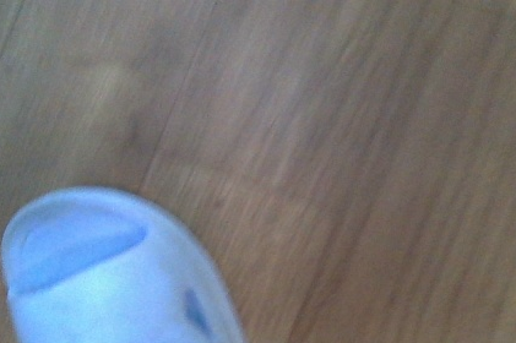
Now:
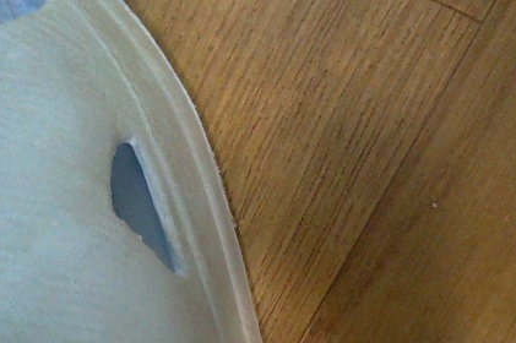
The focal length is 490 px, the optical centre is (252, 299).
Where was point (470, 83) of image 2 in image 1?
[340, 242]
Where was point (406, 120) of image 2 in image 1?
[312, 262]
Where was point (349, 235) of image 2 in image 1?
[291, 321]
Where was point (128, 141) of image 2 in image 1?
[183, 292]
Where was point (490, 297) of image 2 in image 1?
out of view
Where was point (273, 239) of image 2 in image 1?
[254, 326]
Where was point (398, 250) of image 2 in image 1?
[316, 325]
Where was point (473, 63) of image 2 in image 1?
[340, 232]
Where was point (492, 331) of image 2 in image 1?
out of view
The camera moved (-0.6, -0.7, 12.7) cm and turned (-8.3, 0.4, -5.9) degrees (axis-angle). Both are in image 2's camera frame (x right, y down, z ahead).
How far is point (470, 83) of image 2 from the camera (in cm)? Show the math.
Same point in image 1: (340, 242)
Lens distortion: small
Without the rotation = (340, 242) rotated by (8.3, -0.4, 5.9) degrees = (348, 178)
Parallax in x = 348 − 470 = -122 px
Pixels from centre = 348 − 252 = 96 px
Depth = (focal length × move right − pixels from centre × move ahead) ÷ parallax = (490 × (-0.6) − 96 × 12.7) ÷ (-122) = (-294 − 1219.2) ÷ (-122) = -1513.2 ÷ (-122) = 12.4 cm
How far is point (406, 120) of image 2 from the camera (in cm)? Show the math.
Same point in image 1: (312, 262)
Lens distortion: small
Without the rotation = (312, 262) rotated by (8.3, -0.4, 5.9) degrees = (317, 196)
Parallax in x = 317 − 406 = -89 px
Pixels from centre = 317 − 252 = 65 px
Depth = (focal length × move right − pixels from centre × move ahead) ÷ parallax = (490 × (-0.6) − 65 × 12.7) ÷ (-89) = (-294 − 825.5) ÷ (-89) = -1119.5 ÷ (-89) = 12.6 cm
